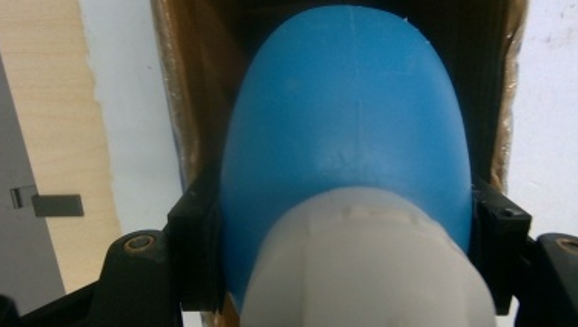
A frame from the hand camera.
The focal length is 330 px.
How far does the blue bottle at [348, 117] lie from the point of view of this shot?
Approx. 7.4 centimetres
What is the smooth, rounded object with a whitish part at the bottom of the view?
It looks like a plastic bottle with a whitish cap.
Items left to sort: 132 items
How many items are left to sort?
There are 132 items left to sort.
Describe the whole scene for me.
A close view from a gripper shows a blue rounded object with a whitish cap-like part between two black fingers. Behind it is what looks like an open brown box with a dark interior. White surfaces lie on both sides, with a strip of light wood and a grey area at the left.
Which is the more distant of point [460, 17] and point [335, 155]?
Point [460, 17]
Which is closer to where the photo was taken from, point [560, 217] or point [212, 152]?
Point [212, 152]
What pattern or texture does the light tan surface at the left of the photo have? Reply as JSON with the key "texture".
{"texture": "wood grain"}
